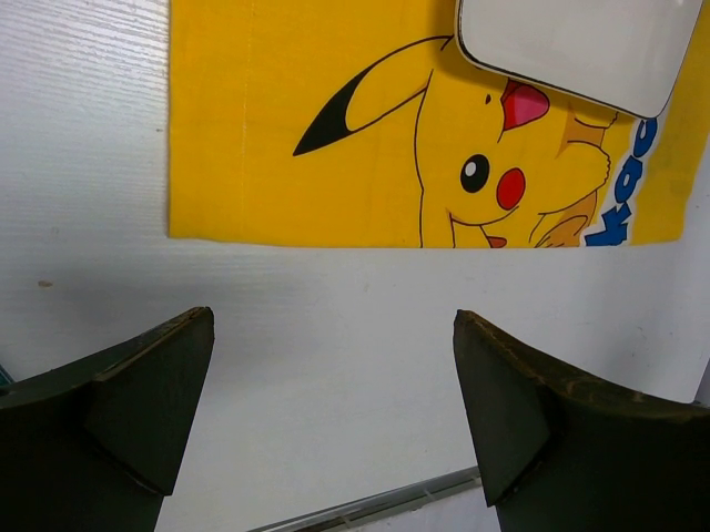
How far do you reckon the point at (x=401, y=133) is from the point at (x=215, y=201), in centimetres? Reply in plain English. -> The distance from the point at (x=401, y=133) to the point at (x=215, y=201) is 13.4 centimetres.
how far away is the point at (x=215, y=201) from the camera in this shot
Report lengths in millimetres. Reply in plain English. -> In camera coordinates, the point at (x=215, y=201) has a depth of 256 millimetres.
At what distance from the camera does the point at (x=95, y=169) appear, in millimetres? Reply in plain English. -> From where the picture was taken, the point at (x=95, y=169) is about 225 millimetres away.
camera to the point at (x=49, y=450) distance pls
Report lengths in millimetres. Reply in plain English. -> The point at (x=49, y=450) is at a depth of 70 millimetres.
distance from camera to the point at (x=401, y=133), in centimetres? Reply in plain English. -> From the lens, the point at (x=401, y=133) is about 30.0 centimetres away.
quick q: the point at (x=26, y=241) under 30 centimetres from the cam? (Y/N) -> Y
